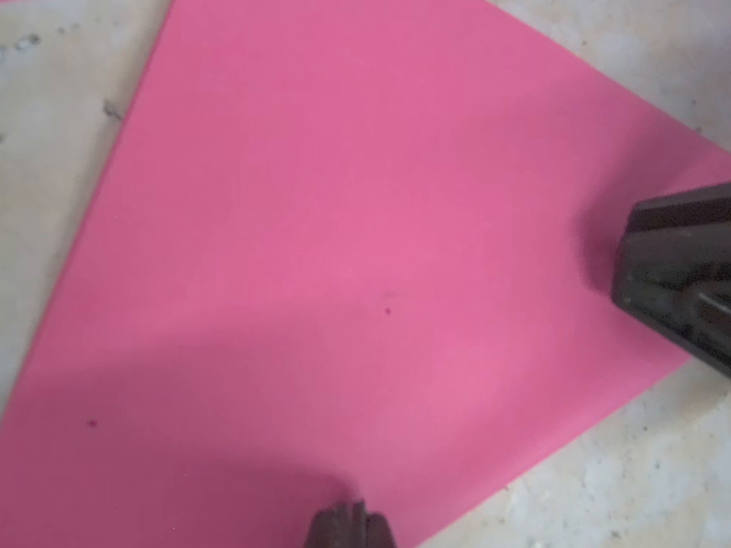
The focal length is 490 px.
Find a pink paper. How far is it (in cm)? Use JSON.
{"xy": [329, 320], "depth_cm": 9.4}
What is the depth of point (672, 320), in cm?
10.0
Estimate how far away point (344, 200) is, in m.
0.10
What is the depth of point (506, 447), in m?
0.10
